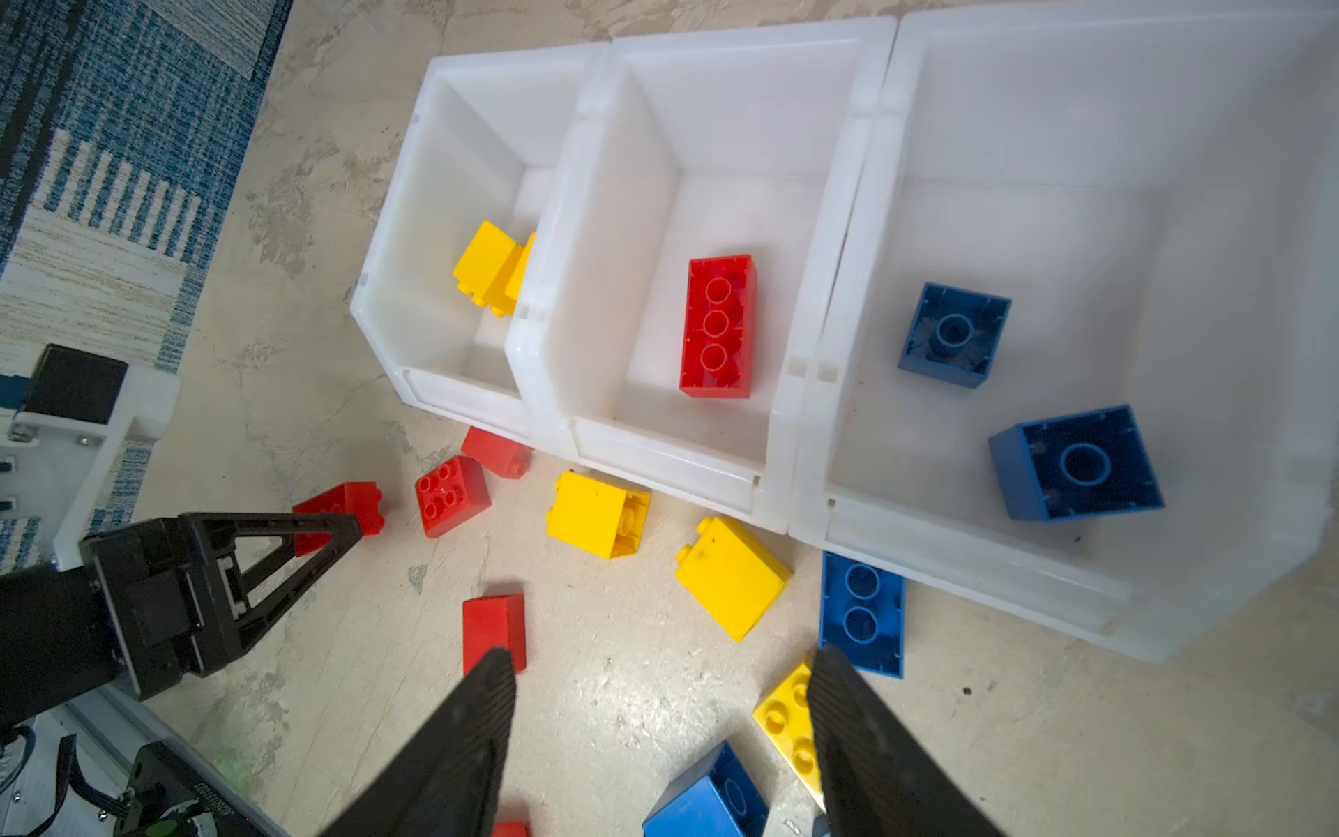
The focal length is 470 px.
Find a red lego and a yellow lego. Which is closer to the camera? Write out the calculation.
Red lego: at (713, 370), depth ≈ 22.8 cm
Yellow lego: at (732, 573), depth ≈ 20.4 cm
Depths: 20.4 < 22.8
Answer: yellow lego
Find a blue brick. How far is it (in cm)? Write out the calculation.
Location: (862, 626)
Opposite edges: (821, 613), (904, 617)
Size in pixels = √((904 − 821)² + (617 − 613)²) = 83 px
Actual size ≈ 3.3 cm
Depth = focal length × actual size / size in pixels = 470 × 3.3 / 83 = 18.7 cm
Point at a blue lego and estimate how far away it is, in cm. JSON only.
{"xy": [1071, 463], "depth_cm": 16.5}
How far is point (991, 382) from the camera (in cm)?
20.4
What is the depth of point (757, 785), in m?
0.22
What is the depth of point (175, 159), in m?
0.49
